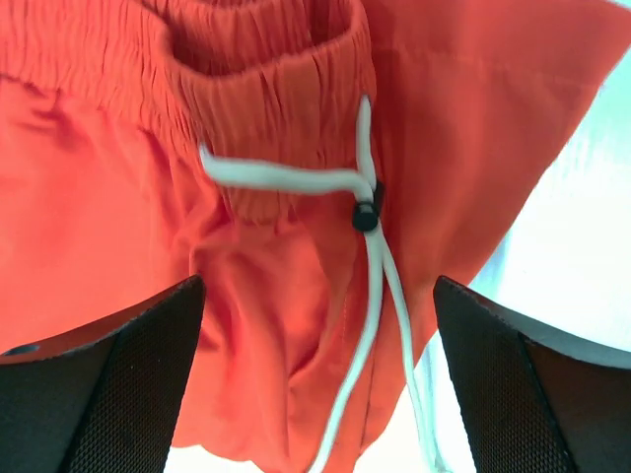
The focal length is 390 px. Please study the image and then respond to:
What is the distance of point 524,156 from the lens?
0.150 metres

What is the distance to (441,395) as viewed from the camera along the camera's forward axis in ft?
0.654

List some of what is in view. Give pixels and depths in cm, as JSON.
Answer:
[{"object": "white drawstring", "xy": [281, 178], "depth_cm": 13.6}, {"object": "gathered elastic waistband", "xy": [265, 49], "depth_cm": 14.0}]

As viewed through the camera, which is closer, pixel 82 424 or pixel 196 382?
pixel 82 424

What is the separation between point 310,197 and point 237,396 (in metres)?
0.123

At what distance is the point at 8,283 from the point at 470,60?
0.266 m

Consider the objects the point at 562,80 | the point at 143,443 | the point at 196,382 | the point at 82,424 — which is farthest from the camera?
the point at 196,382

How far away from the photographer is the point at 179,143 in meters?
0.158

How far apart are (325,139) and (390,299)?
0.077 meters

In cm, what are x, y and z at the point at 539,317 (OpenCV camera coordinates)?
(9.9, 3.9, 16.8)

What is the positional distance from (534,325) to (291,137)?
3.89 inches

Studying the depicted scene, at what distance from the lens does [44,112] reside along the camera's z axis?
0.180 metres

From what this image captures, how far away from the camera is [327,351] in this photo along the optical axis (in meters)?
0.181

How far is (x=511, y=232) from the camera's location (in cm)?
16.1

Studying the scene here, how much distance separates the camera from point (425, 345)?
0.182 meters

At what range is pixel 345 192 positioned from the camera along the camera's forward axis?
0.496ft

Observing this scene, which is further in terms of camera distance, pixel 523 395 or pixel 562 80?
pixel 562 80

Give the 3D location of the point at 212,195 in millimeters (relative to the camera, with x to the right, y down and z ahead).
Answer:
(-45, -15, 162)
